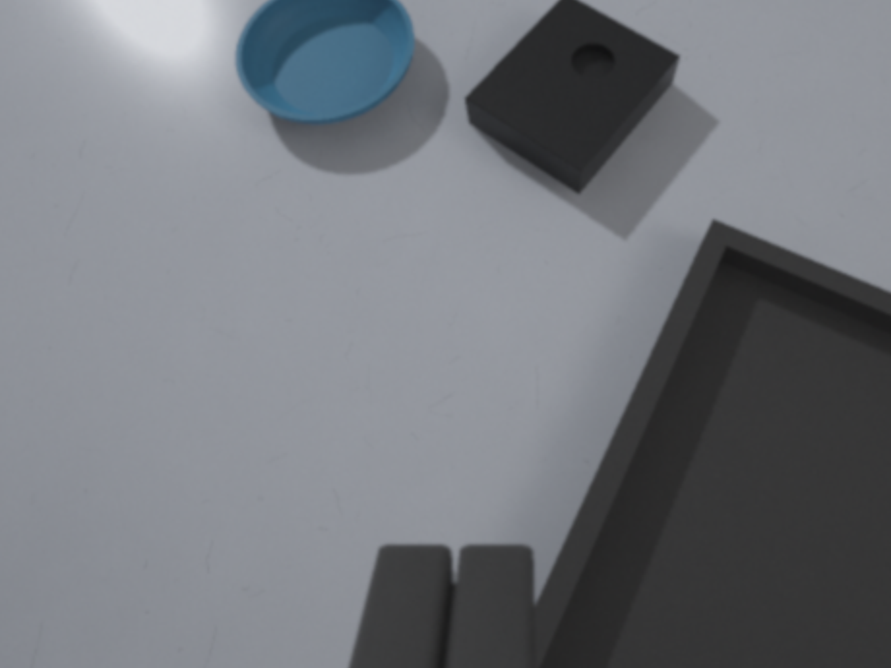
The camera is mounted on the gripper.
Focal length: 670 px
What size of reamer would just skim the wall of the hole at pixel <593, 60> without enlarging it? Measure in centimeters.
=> 1.6
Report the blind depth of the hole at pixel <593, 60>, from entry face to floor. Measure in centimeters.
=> 0.4
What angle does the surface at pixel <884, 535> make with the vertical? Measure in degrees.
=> 90
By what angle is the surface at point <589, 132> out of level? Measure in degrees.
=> 0
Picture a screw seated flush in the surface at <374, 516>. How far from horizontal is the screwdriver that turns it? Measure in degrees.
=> 90
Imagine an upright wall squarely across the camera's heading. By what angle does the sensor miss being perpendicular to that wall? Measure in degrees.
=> 19
